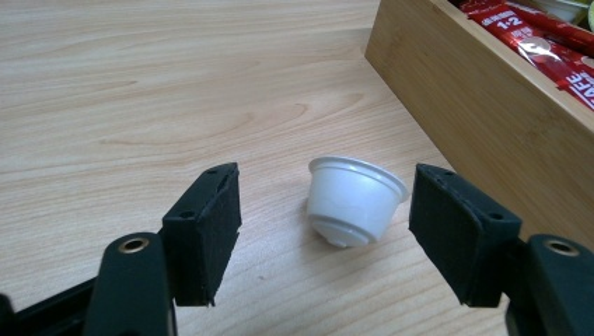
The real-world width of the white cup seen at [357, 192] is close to 0.043 m.
